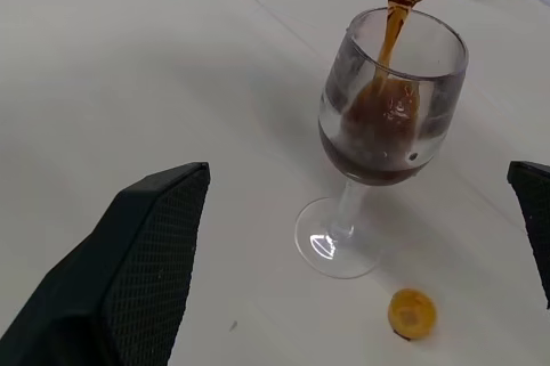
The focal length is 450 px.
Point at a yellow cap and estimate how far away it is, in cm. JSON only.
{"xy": [412, 310], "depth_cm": 28.9}
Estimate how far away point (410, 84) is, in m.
0.195
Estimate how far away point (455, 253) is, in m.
0.337
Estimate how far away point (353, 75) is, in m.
0.206
